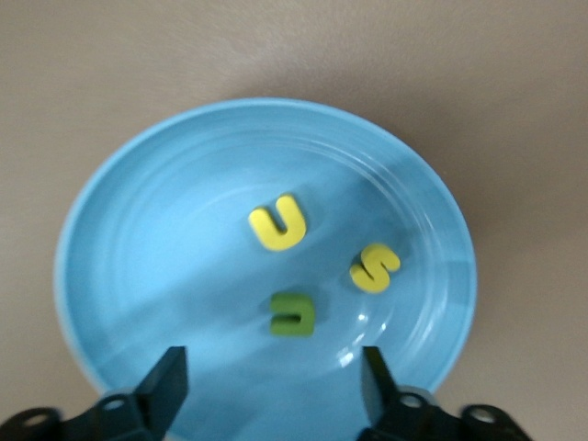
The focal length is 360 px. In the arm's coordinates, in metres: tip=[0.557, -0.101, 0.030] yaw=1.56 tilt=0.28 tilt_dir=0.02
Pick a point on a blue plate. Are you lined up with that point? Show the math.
Blue plate: at (139, 231)
Where the gripper would land: (276, 326)
Offset right in the image ~ -0.064 m
Offset up in the image ~ 0.054 m
Image right, in the arm's axes = (cos(yaw), sin(yaw)) = (cos(1.56), sin(1.56)) = (0.011, 1.000)
Image up, in the arm's axes = (-sin(yaw), cos(yaw)) = (-1.000, 0.011)
Move = offset right * image right + offset up * image up = -0.064 * (0.011, 1.000) + 0.054 * (-1.000, 0.011) = (-0.055, -0.063) m
New position = tip + move = (0.557, -0.101) + (-0.055, -0.063) = (0.502, -0.164) m
Distance to move = sqrt((-0.055)**2 + (-0.063)**2) = 0.084 m
Lined up (within 0.02 m)? 0.084 >= 0.02, so no
